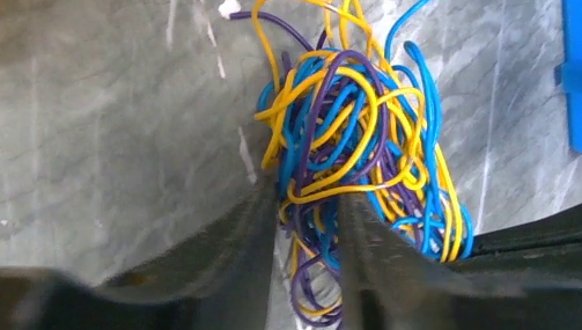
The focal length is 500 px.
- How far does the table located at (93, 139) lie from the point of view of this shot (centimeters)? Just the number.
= 14
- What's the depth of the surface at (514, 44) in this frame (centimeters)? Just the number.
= 23
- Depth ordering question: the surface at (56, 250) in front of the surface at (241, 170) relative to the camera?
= yes
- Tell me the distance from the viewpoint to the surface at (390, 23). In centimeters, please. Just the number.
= 19
